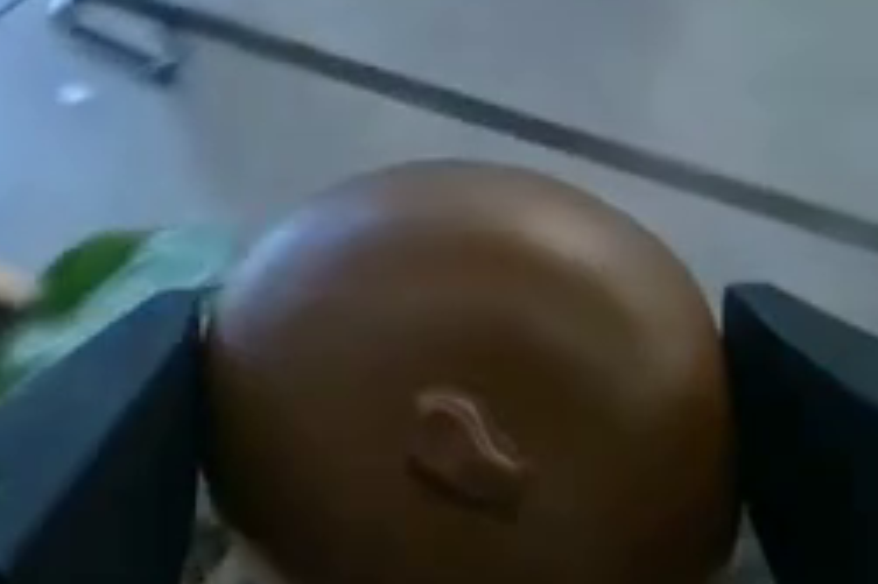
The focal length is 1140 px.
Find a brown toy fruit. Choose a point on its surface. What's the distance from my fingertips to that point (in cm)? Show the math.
Where the fingertips would meet: at (481, 323), depth ≈ 10.9 cm
Brown toy fruit: at (470, 410), depth ≈ 8.2 cm
Ahead = object depth − fingertip depth = 8.2 − 10.9 = -2.7 cm
Right of the fingertips ≈ -0.3 cm
Down from the fingertips ≈ 0.2 cm
Straight-line distance = √(ahead² + right² + down²) = √((-2.7)² + (-0.3)² + 0.2²) = 2.7 cm
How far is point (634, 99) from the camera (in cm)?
218.8
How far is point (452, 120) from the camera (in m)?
2.043
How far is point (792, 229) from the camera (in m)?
1.984
